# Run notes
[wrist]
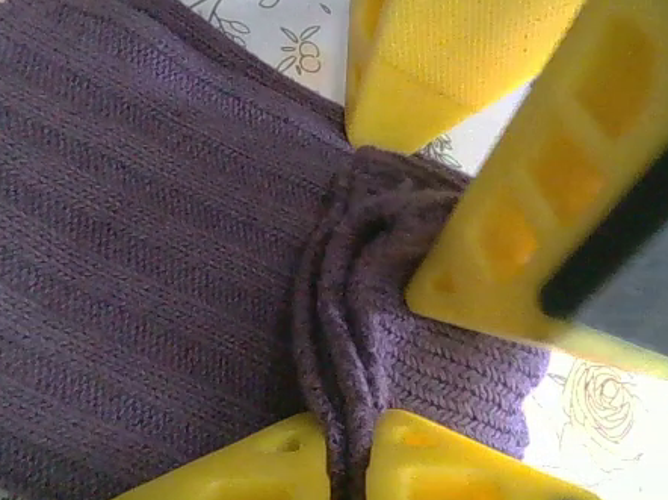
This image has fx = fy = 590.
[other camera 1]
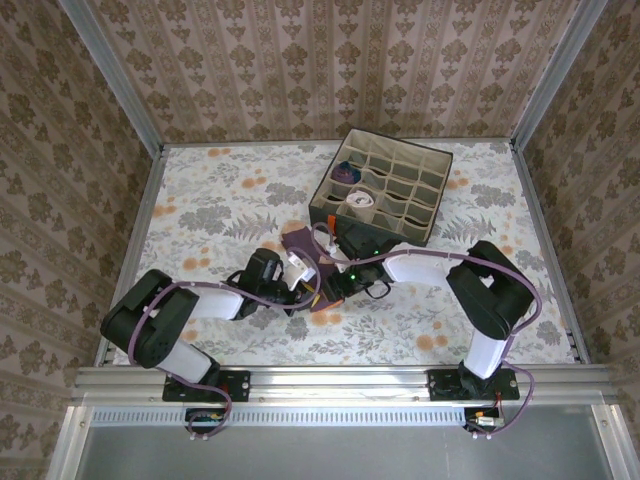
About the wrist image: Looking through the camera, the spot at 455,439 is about 3.2 inches away.
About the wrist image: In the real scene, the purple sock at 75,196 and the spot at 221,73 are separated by 1.6 inches, point to point.
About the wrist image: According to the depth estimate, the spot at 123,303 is 4.1 inches from the camera.
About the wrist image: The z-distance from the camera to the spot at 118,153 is 4.4 inches.
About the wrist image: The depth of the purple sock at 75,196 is 4.2 inches.
